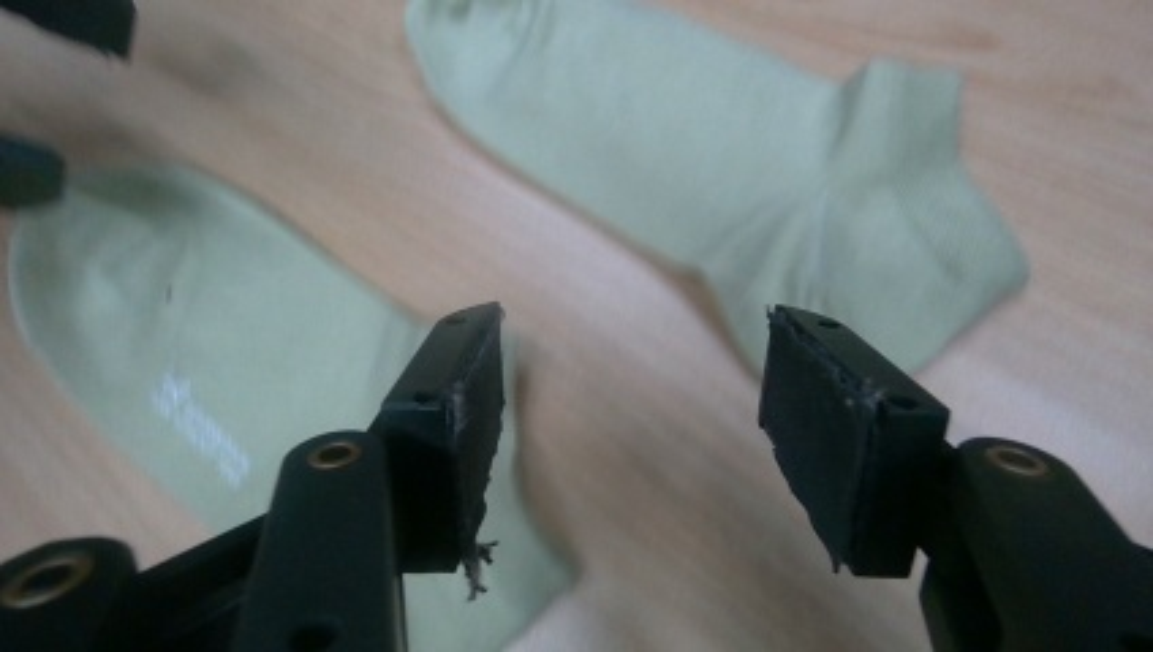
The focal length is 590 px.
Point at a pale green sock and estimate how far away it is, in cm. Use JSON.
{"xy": [779, 175], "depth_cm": 17.1}
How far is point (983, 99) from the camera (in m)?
0.170
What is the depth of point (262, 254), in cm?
18.1
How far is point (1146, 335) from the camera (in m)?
0.143
